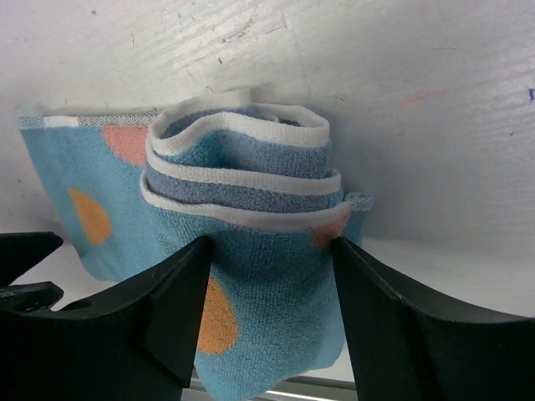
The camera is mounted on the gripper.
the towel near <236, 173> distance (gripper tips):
42 mm
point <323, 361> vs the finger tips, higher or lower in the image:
lower
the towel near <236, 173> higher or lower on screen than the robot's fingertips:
higher
